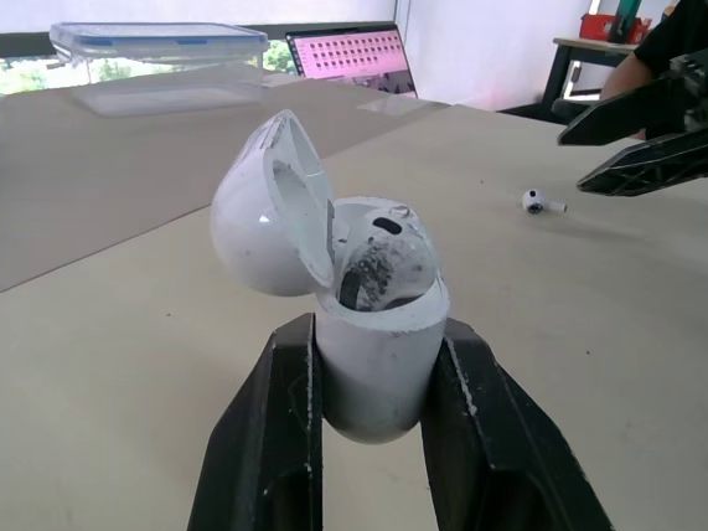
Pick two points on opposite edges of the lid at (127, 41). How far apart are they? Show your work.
Physical size ~ 20.2 cm
Endpoints: (51, 41), (265, 41)
Size in the image = 265 - 51 = 214 px
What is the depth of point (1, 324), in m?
0.193
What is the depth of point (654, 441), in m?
0.165
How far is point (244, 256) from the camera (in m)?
0.062
